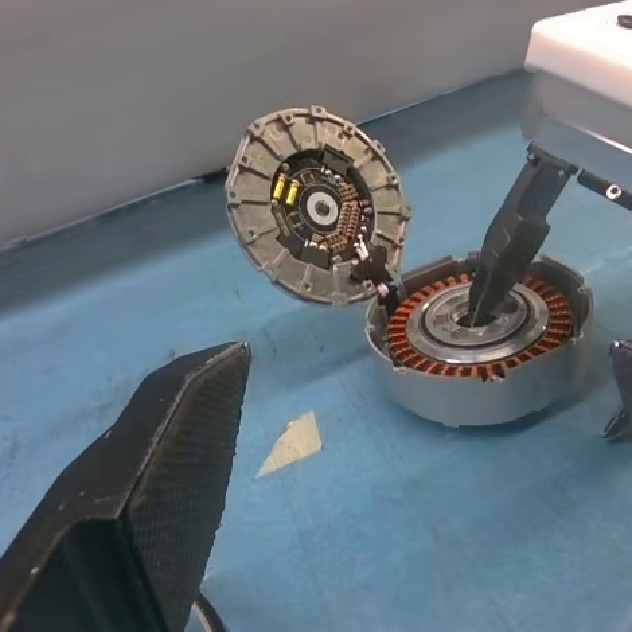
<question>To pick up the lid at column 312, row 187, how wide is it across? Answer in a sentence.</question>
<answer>Width-wise, the lid at column 312, row 187 comes in at 0.087 meters.</answer>
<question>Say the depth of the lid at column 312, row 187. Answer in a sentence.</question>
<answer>The depth of the lid at column 312, row 187 is 0.244 meters.</answer>
